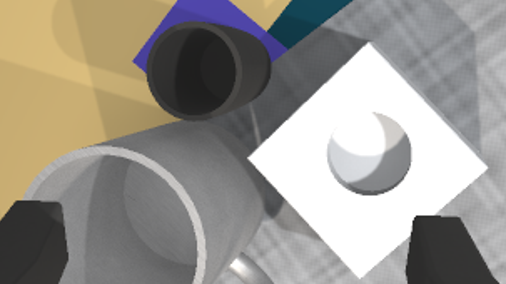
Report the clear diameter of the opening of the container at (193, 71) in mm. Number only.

33

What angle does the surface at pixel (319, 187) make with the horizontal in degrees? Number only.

0

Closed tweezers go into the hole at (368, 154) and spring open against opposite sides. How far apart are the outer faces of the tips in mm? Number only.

34

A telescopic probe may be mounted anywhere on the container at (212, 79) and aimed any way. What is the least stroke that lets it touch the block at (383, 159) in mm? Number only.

17

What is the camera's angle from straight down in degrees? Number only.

15

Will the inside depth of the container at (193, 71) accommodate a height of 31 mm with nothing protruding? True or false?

True

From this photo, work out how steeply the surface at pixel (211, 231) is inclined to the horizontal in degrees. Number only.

89

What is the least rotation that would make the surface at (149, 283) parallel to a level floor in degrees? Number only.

90

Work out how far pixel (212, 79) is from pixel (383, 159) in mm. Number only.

88

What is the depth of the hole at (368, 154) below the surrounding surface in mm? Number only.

11

